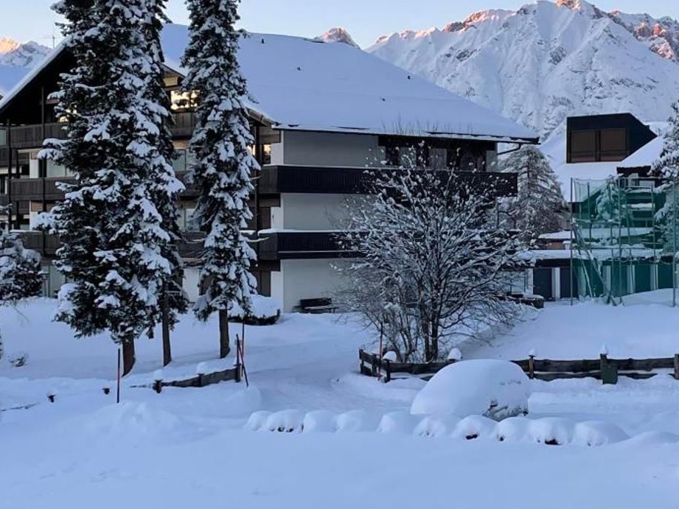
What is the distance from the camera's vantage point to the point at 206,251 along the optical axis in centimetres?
3647

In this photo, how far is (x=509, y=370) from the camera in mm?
22130

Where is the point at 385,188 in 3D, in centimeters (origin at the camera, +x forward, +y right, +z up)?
(4232, 174, 249)

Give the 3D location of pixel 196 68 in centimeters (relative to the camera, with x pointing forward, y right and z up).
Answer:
(3664, -466, 607)

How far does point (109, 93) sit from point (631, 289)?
2014 centimetres

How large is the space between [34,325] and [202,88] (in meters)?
15.8

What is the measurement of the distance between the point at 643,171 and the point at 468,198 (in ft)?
110

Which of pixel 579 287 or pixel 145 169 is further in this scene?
pixel 579 287

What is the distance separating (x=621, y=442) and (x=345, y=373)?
16.5 m

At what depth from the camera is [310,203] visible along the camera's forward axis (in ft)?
159

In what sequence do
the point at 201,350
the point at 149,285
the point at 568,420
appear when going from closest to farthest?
the point at 568,420 → the point at 149,285 → the point at 201,350

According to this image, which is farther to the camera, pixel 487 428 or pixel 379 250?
pixel 379 250

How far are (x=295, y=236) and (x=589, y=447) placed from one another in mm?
30006

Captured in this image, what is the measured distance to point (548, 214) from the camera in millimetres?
76681

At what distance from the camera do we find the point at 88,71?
34.6m

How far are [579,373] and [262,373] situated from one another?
10423 millimetres

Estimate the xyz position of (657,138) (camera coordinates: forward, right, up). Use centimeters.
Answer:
(7141, 2061, 755)

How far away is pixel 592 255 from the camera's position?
137 ft

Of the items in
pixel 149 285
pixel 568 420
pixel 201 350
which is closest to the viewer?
pixel 568 420

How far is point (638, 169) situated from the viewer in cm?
6845

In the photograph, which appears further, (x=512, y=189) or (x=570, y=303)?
(x=512, y=189)

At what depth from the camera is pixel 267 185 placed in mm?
46971

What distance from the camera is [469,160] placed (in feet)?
161
